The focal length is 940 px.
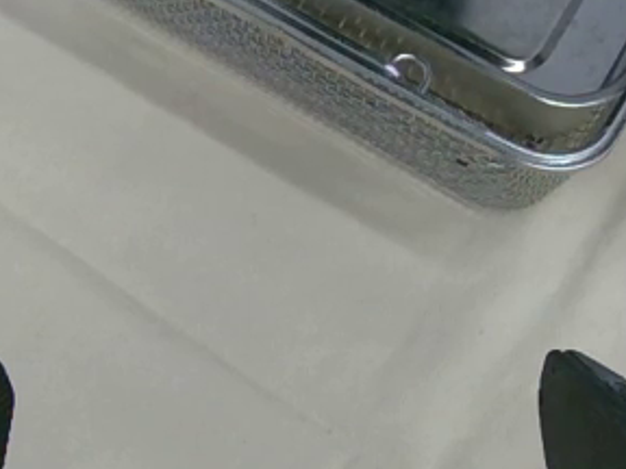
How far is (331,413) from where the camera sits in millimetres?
354

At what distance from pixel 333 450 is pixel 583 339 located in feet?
0.347

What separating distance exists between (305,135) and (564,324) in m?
0.128

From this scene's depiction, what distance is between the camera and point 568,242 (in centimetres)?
37.9

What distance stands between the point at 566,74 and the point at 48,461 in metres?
0.260

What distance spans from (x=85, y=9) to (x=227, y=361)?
168 mm

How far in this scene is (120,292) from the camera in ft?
1.204

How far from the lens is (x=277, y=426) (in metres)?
0.352

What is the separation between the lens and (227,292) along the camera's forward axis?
368 millimetres

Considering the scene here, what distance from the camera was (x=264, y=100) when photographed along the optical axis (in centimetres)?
39.6

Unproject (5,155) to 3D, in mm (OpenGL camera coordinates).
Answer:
(-128, 33, -385)

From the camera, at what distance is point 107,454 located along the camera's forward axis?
1.138 ft

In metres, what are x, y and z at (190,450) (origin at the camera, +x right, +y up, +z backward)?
(-0.046, -0.081, -0.348)

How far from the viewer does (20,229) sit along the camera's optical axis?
1.229 ft

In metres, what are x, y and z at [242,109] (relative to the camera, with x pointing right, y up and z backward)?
(-0.030, 0.052, -0.394)

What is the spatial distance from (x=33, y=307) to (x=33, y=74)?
0.337 feet

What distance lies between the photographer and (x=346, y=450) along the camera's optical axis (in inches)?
13.76

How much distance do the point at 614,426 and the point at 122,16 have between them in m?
0.336
